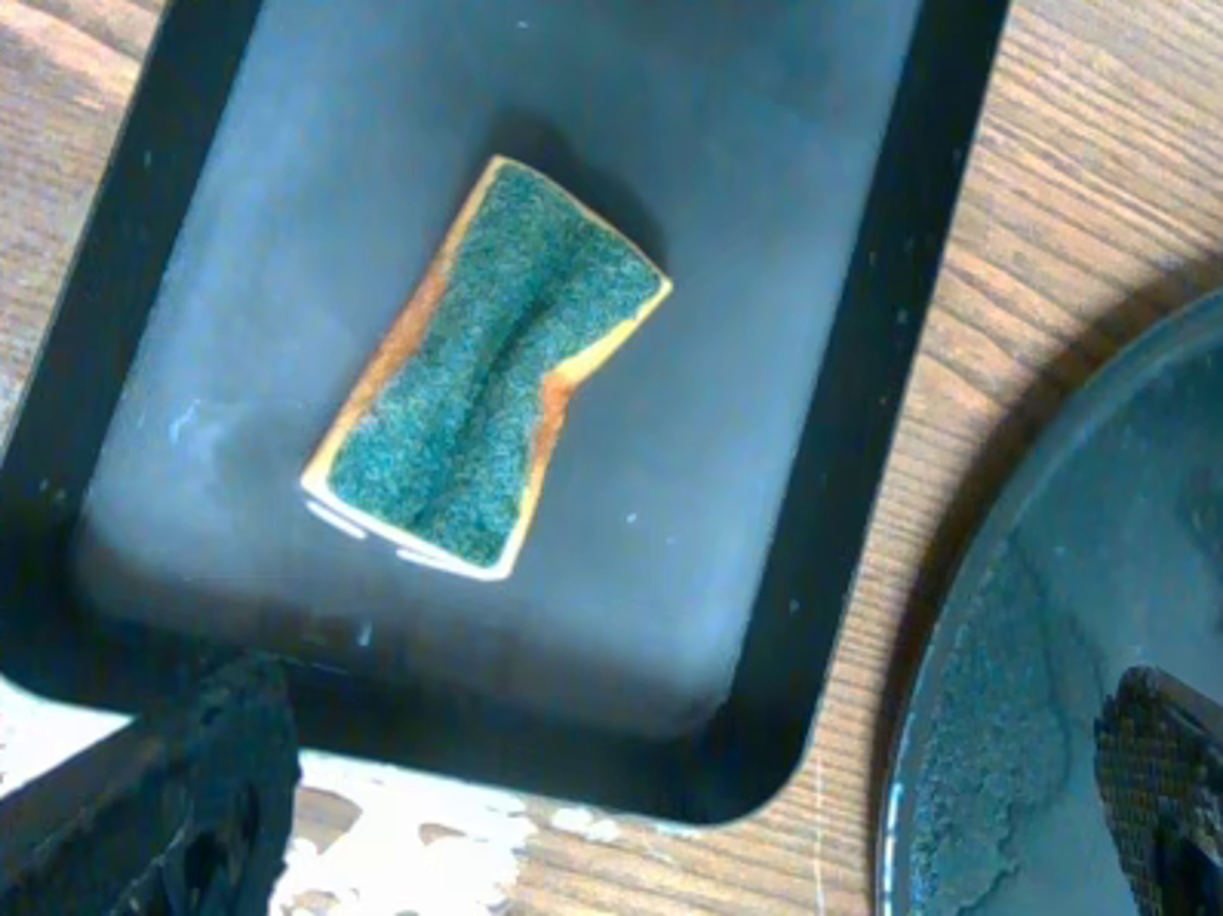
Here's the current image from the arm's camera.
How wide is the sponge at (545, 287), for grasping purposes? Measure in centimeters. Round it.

5

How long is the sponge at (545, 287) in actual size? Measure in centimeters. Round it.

9

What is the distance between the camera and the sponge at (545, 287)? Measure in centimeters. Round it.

24

